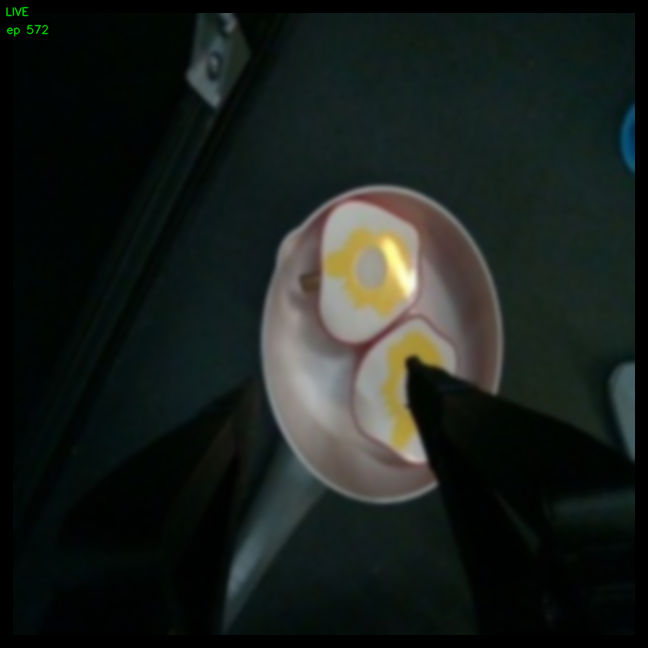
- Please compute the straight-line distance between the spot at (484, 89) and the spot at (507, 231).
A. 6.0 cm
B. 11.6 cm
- A.
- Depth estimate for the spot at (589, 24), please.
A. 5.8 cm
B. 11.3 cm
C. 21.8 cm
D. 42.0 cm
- C.
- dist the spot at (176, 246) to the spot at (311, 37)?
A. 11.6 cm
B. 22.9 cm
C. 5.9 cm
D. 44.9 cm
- A.
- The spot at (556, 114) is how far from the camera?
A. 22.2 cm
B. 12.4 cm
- A.
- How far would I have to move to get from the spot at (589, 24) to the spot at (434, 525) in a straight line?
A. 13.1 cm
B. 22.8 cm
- B.
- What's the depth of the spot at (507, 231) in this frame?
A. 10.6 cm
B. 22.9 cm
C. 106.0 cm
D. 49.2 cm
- B.
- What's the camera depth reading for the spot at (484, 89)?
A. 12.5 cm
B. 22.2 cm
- B.
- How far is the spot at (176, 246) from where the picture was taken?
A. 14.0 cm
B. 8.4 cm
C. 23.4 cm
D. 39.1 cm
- C.
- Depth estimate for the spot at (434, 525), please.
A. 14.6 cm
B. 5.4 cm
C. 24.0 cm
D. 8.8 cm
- C.
